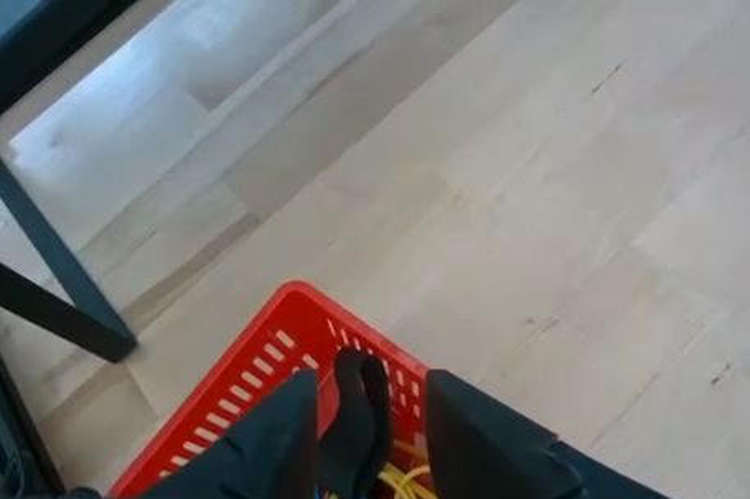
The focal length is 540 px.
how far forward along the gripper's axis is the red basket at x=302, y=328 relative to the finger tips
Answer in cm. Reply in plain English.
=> The along-axis distance from the fingertips to the red basket at x=302, y=328 works out to 10.7 cm.
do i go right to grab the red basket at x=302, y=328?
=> no
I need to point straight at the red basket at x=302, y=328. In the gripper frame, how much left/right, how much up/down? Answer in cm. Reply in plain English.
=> Aligning the claw with the red basket at x=302, y=328 in the gripper's frame takes 1.8 cm left and 3.0 cm down.
